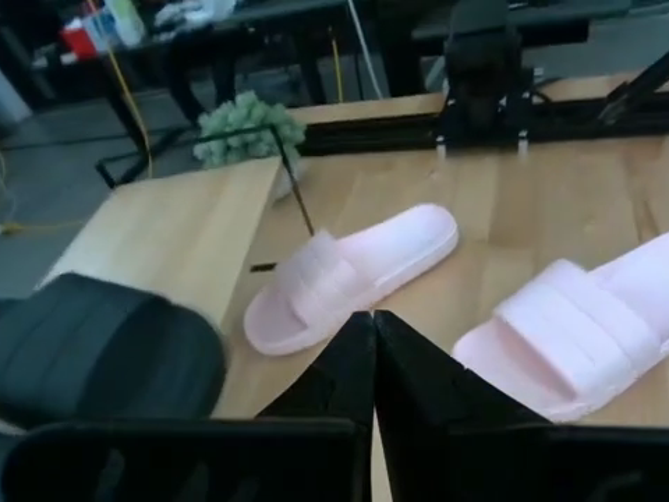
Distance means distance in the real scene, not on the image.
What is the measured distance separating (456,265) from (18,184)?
402.4cm

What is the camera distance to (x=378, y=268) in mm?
458

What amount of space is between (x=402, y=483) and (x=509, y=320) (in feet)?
0.981

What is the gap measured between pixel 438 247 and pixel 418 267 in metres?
0.029

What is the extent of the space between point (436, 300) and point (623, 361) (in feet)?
0.566

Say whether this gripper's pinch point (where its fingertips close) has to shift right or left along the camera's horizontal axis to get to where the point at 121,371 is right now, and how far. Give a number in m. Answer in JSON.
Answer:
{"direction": "left", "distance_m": 0.124}

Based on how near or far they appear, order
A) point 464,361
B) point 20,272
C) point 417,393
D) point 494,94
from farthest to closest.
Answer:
1. point 20,272
2. point 494,94
3. point 464,361
4. point 417,393

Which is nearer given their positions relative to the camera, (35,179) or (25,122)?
(35,179)

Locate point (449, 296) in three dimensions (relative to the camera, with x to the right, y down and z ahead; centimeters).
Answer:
(11.4, 4.5, 45.0)

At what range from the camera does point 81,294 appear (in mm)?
256

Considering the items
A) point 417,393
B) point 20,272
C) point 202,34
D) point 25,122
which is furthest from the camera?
point 25,122

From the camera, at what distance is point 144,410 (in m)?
0.222

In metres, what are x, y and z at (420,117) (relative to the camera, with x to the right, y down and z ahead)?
(0.134, -0.207, 0.706)

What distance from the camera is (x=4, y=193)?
135.79 inches

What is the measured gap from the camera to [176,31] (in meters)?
2.106

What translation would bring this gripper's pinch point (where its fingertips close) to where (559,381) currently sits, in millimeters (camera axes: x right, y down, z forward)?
(152, 73, 213)

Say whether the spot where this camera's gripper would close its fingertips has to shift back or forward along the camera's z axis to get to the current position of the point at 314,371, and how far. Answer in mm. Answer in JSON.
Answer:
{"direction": "back", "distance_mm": 36}

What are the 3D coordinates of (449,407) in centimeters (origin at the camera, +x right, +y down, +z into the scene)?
(1.6, 2.2, 6.2)

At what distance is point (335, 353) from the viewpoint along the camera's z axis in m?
0.080

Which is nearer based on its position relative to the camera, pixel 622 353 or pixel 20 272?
pixel 622 353

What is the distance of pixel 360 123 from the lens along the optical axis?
745 mm

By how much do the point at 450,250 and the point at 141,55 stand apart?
89.51 inches

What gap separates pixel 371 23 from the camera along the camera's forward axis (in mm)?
913

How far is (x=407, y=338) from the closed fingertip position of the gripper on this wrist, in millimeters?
23

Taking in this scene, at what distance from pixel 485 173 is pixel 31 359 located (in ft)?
1.721

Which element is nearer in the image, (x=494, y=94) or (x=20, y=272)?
(x=494, y=94)

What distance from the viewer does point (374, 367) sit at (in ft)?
0.264
